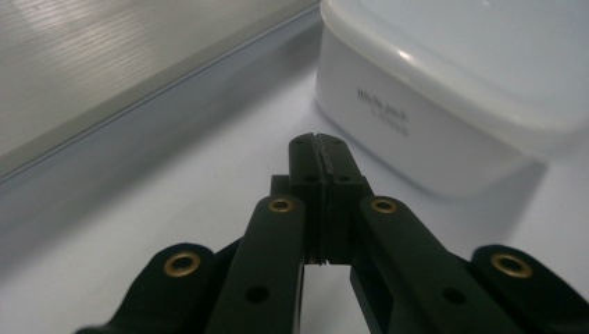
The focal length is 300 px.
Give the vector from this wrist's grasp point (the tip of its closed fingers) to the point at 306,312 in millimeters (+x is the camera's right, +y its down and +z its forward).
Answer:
(-5, 50, 6)

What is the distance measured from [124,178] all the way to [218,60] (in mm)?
91

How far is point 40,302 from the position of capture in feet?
0.378

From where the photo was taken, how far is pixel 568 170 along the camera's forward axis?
16.8 centimetres

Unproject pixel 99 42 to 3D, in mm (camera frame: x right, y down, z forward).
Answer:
(-112, -72, 172)

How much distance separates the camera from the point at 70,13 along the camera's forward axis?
184 millimetres

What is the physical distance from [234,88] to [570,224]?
7.59 inches

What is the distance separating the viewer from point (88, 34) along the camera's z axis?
0.175m

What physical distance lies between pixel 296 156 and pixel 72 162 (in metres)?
0.118

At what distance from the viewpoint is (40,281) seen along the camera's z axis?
0.119 m

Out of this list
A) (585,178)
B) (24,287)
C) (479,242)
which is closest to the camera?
(24,287)

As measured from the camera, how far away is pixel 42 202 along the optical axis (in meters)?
0.135

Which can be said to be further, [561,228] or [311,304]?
[561,228]

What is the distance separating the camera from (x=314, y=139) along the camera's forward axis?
0.122 meters

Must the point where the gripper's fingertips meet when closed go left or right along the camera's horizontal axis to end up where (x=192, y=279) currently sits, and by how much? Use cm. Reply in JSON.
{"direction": "left", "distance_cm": 2.9}

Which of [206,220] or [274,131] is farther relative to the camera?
[274,131]

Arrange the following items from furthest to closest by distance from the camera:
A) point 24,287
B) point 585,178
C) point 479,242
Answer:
1. point 585,178
2. point 479,242
3. point 24,287

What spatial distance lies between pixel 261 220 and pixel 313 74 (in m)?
0.141

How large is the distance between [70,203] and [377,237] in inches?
5.47

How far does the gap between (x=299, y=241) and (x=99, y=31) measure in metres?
0.187

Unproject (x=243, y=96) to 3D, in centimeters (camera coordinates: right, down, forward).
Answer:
(-3.0, -4.2, 17.8)

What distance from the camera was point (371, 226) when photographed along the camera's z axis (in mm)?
70

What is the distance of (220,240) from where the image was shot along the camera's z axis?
13.3cm

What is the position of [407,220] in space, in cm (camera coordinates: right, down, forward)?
(2.7, 1.3, 7.2)

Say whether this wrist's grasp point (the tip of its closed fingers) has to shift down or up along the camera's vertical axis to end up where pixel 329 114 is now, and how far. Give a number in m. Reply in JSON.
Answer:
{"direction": "up", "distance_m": 0.037}

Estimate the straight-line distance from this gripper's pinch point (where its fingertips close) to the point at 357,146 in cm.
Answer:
6.1

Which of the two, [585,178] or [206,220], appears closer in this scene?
[206,220]
